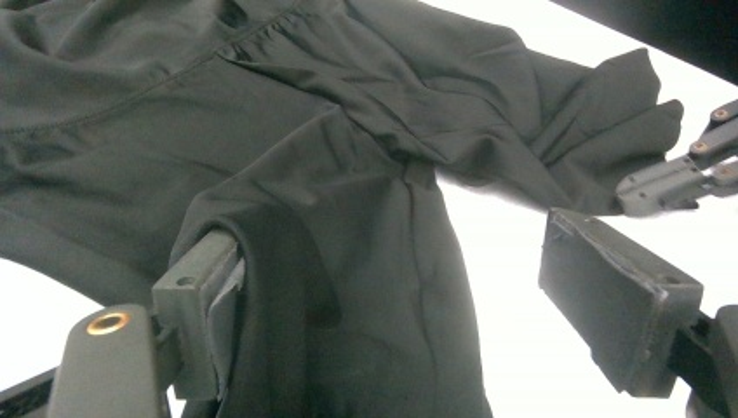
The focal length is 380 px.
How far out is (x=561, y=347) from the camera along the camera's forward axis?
0.586ft

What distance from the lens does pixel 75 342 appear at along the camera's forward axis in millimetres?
58

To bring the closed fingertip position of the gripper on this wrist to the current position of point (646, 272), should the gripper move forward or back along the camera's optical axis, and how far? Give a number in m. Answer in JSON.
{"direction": "back", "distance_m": 0.045}

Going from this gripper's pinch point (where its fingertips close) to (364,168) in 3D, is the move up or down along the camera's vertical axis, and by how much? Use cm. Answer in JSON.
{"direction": "up", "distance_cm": 3.1}

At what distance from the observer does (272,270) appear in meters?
0.103

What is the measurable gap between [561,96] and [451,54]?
0.282ft

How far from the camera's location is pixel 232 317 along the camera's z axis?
79mm

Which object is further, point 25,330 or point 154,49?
point 154,49

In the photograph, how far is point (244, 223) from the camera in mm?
93

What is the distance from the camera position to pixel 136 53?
248mm

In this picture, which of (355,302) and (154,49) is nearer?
(355,302)

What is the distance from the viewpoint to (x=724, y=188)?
202mm

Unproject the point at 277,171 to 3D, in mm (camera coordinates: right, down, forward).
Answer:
(-47, -19, 194)

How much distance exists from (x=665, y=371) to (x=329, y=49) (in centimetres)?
27.2

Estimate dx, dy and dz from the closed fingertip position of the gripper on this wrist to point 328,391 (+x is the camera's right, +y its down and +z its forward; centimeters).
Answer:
(-2.5, 6.1, 2.8)

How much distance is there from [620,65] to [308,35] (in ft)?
0.752

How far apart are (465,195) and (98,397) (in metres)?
0.200

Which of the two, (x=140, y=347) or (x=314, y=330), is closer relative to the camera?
(x=140, y=347)

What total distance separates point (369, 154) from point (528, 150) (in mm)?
99

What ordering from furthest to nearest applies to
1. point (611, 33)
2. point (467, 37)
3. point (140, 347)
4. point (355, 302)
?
point (611, 33), point (467, 37), point (355, 302), point (140, 347)

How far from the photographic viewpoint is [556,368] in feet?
0.566

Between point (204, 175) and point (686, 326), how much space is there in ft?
0.657

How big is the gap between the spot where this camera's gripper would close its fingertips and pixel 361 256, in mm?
72

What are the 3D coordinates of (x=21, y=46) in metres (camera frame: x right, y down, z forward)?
(-0.215, -0.101, 0.233)

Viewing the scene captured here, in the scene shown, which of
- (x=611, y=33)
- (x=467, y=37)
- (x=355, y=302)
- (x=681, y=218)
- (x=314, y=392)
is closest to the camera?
(x=314, y=392)

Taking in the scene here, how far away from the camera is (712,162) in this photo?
0.205 m

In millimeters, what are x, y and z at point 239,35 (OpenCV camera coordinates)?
(-96, -128, 276)
